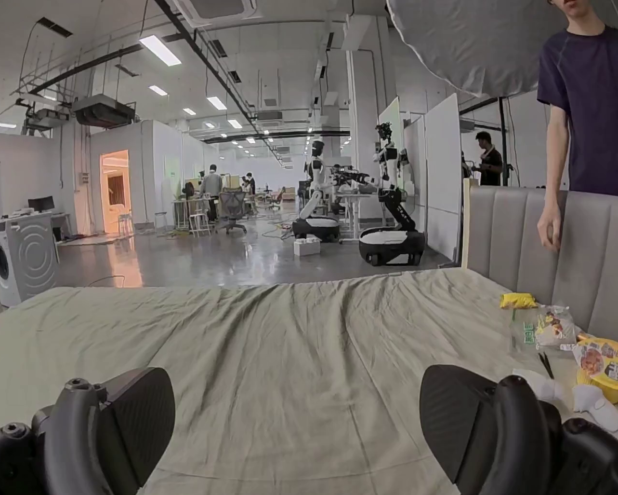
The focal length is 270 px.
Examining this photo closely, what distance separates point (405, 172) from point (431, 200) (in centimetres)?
59.5

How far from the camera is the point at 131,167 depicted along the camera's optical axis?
19.992 ft

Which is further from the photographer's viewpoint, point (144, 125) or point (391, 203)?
point (144, 125)

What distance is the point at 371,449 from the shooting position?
315 millimetres

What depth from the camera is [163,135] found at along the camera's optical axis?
21.060 feet

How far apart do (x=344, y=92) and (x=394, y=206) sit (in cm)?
534.3

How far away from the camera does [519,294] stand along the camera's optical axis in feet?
2.192

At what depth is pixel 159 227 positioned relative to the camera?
20.691 feet

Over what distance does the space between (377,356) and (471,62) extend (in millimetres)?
1195

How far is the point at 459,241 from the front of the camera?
2.504 m

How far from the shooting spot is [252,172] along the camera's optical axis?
703.0 cm

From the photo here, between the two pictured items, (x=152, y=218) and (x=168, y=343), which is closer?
(x=168, y=343)

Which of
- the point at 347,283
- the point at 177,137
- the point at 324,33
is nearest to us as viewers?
the point at 347,283

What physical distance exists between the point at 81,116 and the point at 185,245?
4.670m

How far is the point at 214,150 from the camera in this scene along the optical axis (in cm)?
699.4

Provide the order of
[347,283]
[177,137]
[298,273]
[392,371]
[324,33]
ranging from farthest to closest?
1. [177,137]
2. [324,33]
3. [298,273]
4. [347,283]
5. [392,371]

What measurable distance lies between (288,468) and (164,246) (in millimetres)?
5082

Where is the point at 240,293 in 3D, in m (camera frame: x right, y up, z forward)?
(-0.238, -0.159, 0.926)

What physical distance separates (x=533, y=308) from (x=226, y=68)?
27.651ft

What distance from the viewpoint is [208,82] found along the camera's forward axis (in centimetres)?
612.2

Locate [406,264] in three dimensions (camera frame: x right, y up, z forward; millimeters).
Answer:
(1042, -177, 2798)

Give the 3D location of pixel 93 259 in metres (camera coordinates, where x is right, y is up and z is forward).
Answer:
(-3.661, -0.214, 3.697)

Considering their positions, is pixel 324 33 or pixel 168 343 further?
pixel 324 33
